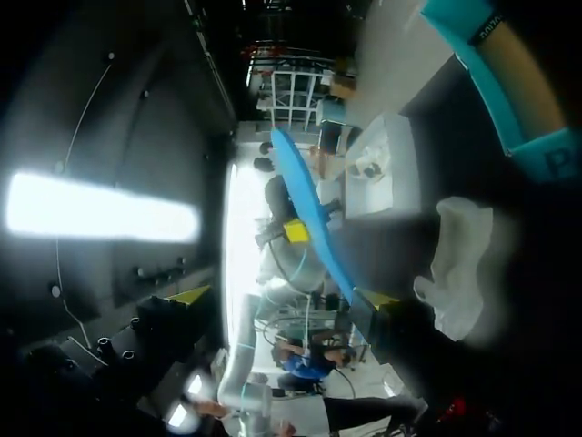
1. nearer the camera? the spot at column 383, row 147 or the spot at column 414, row 157
The spot at column 414, row 157
2. How long would a straight line from the spot at column 383, row 147 to the spot at column 394, row 297 be? A rough figure will do.
Roughly 0.47 meters
3. If I'm looking through this camera, how far away is the spot at column 199, row 131? A rough figure will do.
Roughly 3.81 meters
4. How far away from the viewer does the spot at column 394, row 297 sit? A rough figure will do.
Roughly 0.51 meters
5. Please tell me the depth of the spot at column 354, row 112 as seen from the camera. A rough figure will do.
Roughly 2.74 meters
6. the spot at column 438, row 133 further from lens than the spot at column 232, row 224
No
7. Estimate the true distance between the spot at column 354, row 112 and the spot at column 232, row 224. A rough figure will do.
Roughly 3.80 meters
